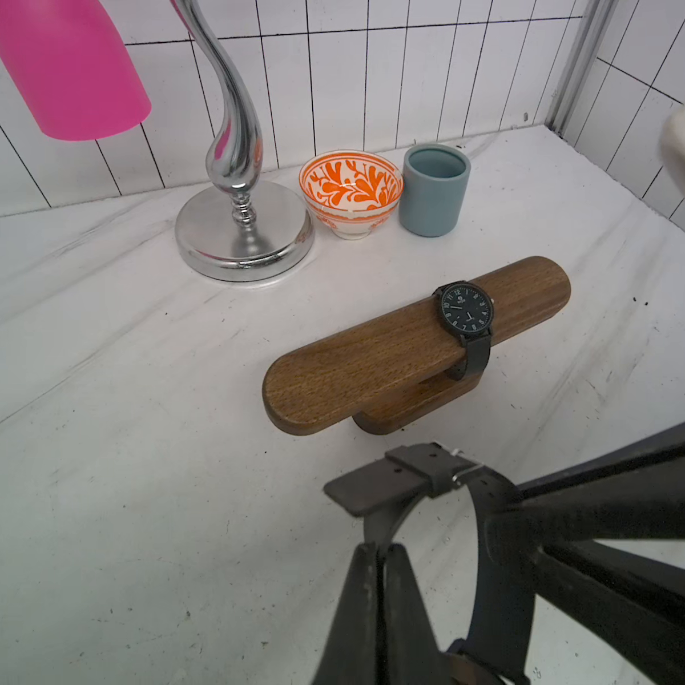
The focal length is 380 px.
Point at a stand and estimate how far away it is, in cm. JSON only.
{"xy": [370, 361], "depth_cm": 25.2}
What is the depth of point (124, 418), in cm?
29.8
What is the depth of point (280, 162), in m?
0.555
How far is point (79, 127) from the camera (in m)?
0.288
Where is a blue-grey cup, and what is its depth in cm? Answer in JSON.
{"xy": [434, 190], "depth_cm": 41.1}
